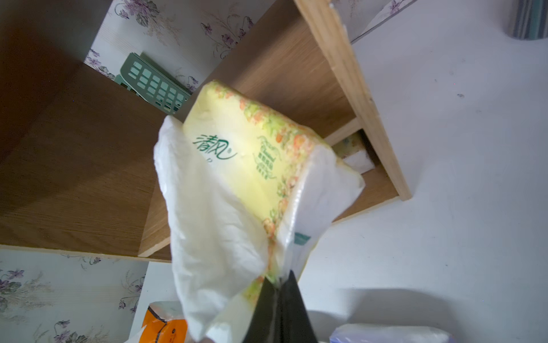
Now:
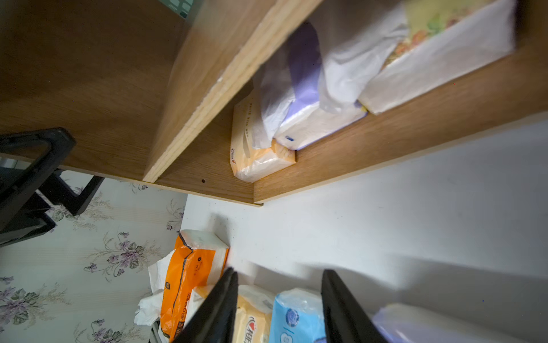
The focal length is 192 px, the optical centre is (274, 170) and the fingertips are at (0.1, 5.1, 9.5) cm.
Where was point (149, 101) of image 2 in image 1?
[144, 186]
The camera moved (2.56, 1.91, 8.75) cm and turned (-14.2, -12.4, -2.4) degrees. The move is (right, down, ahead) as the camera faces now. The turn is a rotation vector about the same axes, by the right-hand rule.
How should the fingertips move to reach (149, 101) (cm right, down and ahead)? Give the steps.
In image 1: (144, 186)
Lens distortion: small
Corrected for the turn = (144, 186) rotated by (14.2, 12.4, 2.4) degrees = (197, 135)
Shift in x = 197 - 149 = 48 px
Pixels from centre = 197 - 274 = -77 px
Depth = (focal length · move right - pixels from centre · move ahead) / shift = (192 · 2.56 - (-77) · 8.75) / 48 = (491.52 - (-673.75)) / 48 = 1165.27 / 48 = 24.3 cm
Right of the camera ≈ -15.8 cm
Down from the camera ≈ -8.2 cm
From the fingertips = (right, down, depth) - fingertips = (-15.8, -8.2, 24.3) - (0.1, 5.1, 9.5) = (-15.9, -13.3, 14.8) cm
Between the fingers? no
